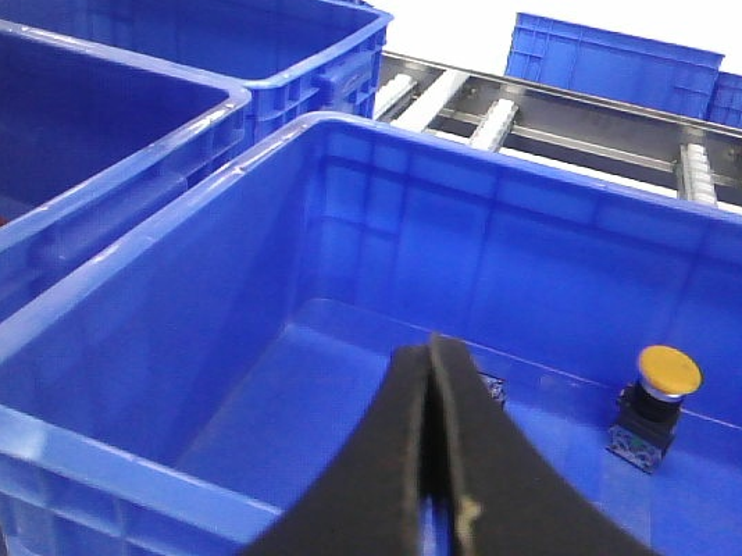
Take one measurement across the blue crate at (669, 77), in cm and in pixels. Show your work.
Physical span ≈ 34.2 cm
Opposite edges: (512, 44), (712, 87)
Span in pixels = sqrt((712 - 512)^2 + (87 - 44)^2) = 205 px
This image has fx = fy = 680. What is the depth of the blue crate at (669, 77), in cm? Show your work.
Distance = focal length * physical span / span in pixels = 680 * 34.2 / 205 = 113.4 cm
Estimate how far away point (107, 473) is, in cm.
21.6
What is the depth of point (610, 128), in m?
1.041
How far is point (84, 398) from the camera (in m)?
0.291
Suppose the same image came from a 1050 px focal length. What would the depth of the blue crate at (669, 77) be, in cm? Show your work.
Distance = focal length * physical span / span in pixels = 1050 * 34.2 / 205 = 175.2 cm
